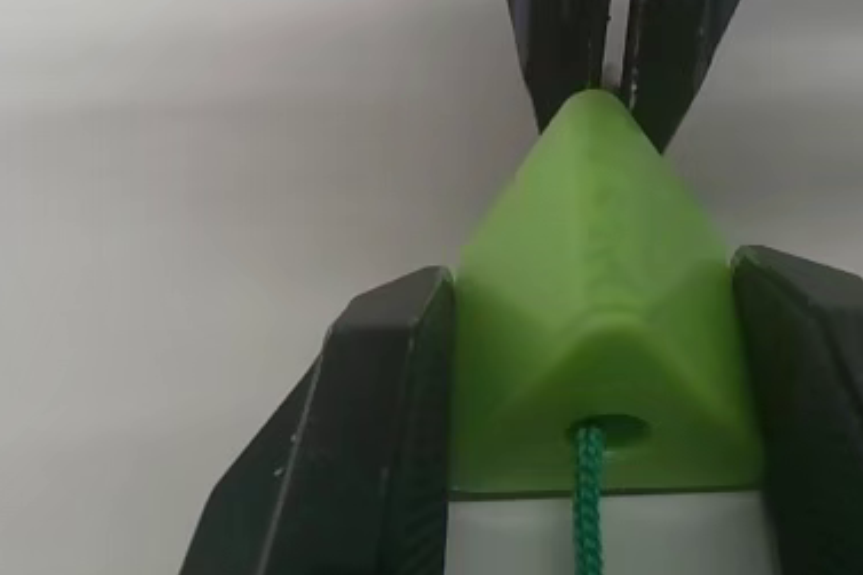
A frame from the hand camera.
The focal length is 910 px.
Jaw opening for the light green block (m)? Answer in a sentence.
Answer: To fit around the light green block, the fingers should spread 0.028 m.
